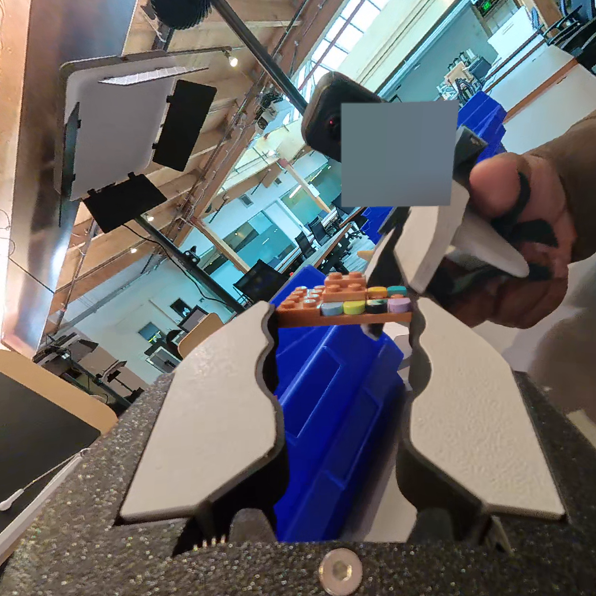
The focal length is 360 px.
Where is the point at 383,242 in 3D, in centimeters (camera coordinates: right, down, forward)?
(5.3, -3.1, 20.8)

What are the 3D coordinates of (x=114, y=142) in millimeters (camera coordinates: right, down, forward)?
(-324, -277, 740)

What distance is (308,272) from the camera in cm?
33.2

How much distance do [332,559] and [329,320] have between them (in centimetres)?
8.4

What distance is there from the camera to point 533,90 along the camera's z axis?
1.38 m

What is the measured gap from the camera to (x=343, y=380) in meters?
0.28

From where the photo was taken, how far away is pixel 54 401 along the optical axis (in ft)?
1.83

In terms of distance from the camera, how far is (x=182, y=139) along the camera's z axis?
85.1cm

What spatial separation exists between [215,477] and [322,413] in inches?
7.88

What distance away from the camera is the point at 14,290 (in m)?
4.78

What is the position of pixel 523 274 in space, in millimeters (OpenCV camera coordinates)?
(102, -10, 148)

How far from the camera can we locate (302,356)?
16.32 inches

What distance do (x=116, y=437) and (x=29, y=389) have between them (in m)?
0.59

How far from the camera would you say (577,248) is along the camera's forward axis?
0.21 m

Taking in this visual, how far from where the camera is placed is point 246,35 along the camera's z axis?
147.5 centimetres
